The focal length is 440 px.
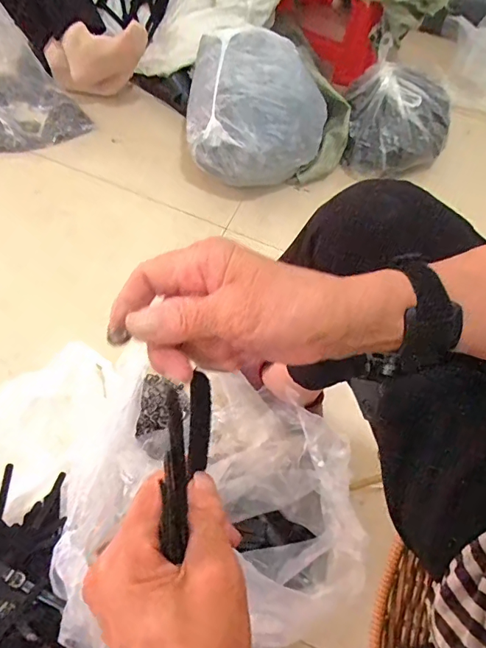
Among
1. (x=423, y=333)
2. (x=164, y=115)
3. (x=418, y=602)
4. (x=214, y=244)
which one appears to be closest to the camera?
(x=214, y=244)

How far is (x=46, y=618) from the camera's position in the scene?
55.7cm

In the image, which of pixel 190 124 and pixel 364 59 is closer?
pixel 190 124

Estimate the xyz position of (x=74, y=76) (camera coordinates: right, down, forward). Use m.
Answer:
(-0.394, -0.576, 1.018)

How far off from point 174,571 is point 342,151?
995 mm

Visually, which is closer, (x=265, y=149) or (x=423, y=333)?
(x=423, y=333)

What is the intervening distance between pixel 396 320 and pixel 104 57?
1.01 metres

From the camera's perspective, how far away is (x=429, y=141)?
952 mm

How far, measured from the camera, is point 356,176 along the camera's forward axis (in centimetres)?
102.4

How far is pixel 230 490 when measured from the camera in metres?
0.64

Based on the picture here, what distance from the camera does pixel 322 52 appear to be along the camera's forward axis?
3.825 feet

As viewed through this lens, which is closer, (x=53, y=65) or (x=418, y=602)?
(x=418, y=602)

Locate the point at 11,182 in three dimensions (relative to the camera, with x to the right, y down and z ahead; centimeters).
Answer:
(-51.8, -31.7, 97.7)

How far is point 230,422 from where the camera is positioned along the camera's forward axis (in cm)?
68.0

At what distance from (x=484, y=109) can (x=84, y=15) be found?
1.01 m

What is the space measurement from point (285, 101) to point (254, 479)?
0.70m

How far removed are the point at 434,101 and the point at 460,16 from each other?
0.742 ft

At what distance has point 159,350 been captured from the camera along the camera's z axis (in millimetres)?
232

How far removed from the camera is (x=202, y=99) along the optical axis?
0.87 meters

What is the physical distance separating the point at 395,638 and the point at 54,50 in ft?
4.11

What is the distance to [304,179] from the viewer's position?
3.177 feet

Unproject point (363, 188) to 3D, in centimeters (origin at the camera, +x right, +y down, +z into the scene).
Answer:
(10.3, -11.5, 37.2)

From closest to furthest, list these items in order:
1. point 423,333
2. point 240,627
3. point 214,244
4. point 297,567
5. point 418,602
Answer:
1. point 240,627
2. point 214,244
3. point 423,333
4. point 418,602
5. point 297,567
